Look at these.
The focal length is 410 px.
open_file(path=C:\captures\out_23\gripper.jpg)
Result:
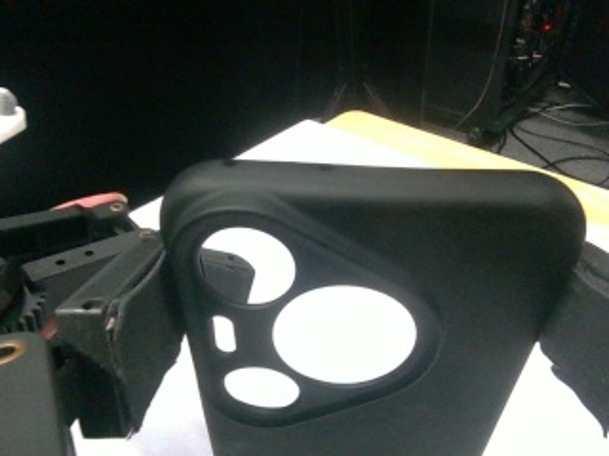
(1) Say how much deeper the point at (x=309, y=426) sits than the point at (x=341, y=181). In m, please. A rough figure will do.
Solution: 0.02 meters.
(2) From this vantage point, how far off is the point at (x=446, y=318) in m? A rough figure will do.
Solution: 0.08 meters.
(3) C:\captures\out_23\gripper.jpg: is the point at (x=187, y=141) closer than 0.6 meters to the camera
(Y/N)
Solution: N.
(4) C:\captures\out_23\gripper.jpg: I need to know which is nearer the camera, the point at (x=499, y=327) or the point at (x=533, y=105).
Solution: The point at (x=499, y=327).
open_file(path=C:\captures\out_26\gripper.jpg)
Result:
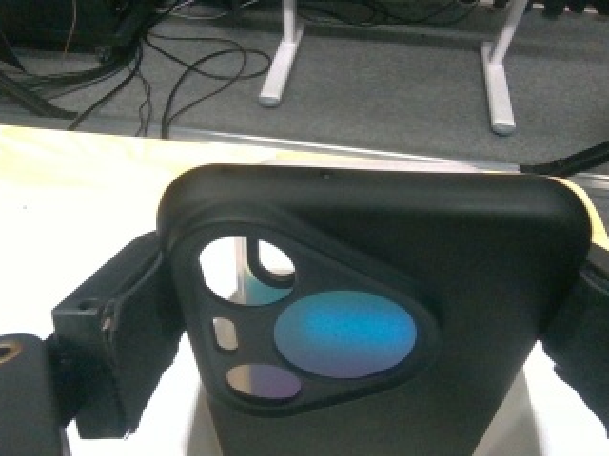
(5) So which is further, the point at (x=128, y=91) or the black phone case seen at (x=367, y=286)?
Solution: The point at (x=128, y=91).
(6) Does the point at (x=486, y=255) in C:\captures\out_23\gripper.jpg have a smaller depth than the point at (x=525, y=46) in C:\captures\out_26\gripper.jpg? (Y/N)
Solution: Y.
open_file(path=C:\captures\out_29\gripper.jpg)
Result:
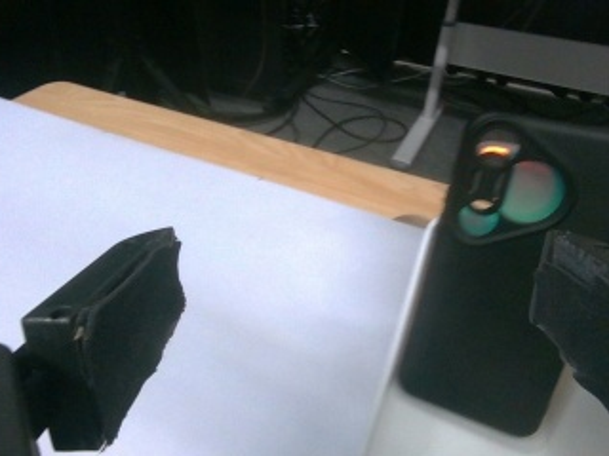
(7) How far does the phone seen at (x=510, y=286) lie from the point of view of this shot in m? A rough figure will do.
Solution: 0.20 meters.
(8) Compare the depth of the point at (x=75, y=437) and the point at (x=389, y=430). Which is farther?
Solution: The point at (x=389, y=430).
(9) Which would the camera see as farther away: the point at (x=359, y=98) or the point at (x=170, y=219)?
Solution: The point at (x=359, y=98).
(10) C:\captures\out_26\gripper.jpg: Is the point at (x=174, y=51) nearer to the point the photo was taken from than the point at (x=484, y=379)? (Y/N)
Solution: N.
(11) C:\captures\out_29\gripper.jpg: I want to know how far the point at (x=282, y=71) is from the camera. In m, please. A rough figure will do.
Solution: 1.60 meters.
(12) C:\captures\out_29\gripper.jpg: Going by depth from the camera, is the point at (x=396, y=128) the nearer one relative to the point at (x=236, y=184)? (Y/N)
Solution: N.
